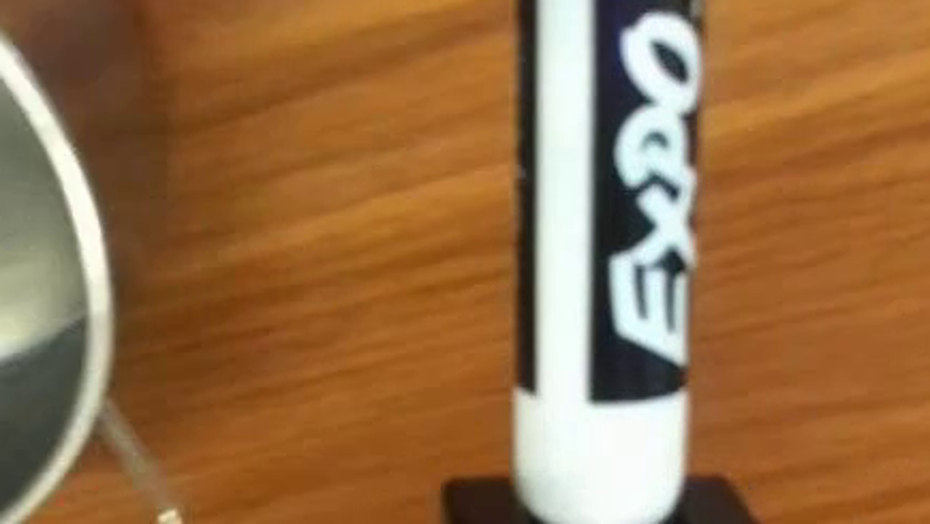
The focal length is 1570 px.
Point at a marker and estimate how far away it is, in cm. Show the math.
Position in the image: (599, 229)
Endpoints: (520, 86), (702, 86)
Apparent size = 702 - 520 = 182 px
Actual size ≈ 1.6 cm
Distance from the camera = focal length × actual size / apparent size = 1570 × 1.6 / 182 = 13.8 cm
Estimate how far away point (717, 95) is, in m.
0.248
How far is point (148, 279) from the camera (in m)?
0.269
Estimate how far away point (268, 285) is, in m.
0.268
